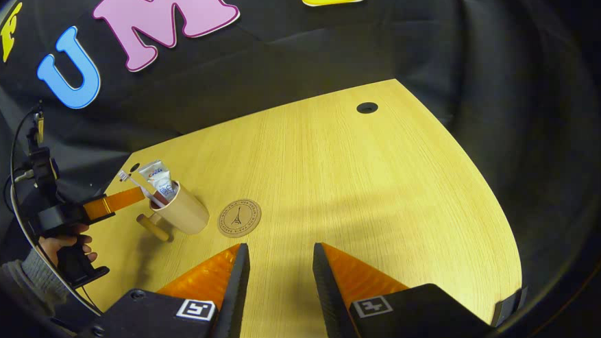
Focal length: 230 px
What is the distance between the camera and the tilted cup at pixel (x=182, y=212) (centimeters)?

33.2

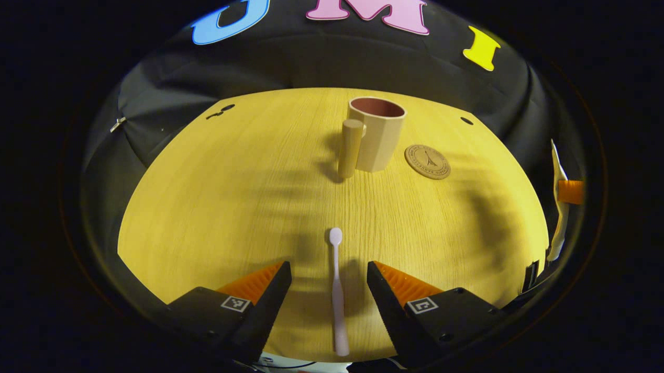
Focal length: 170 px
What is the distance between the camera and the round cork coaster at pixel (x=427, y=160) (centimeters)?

25.8

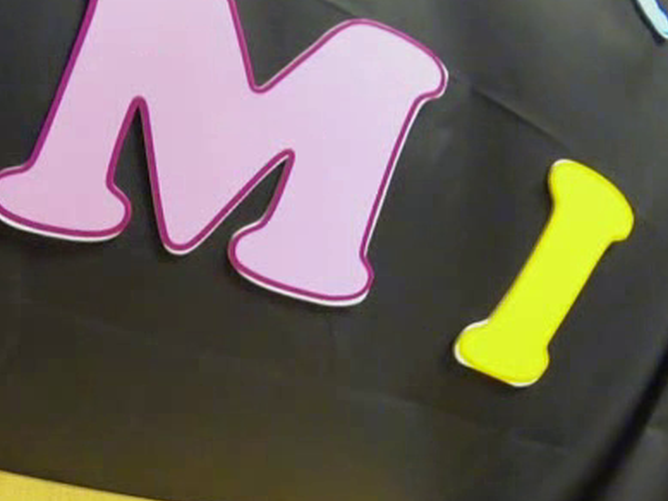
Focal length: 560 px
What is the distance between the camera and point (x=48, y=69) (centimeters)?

38.8

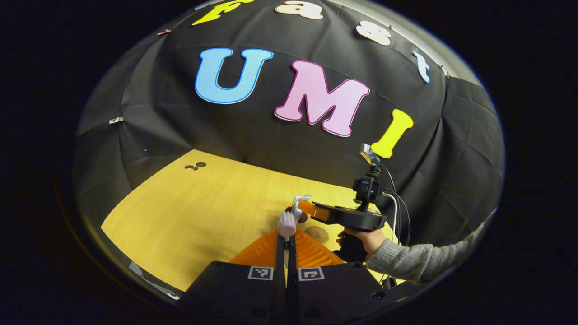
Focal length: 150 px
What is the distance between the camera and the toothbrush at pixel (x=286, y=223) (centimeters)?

11.7

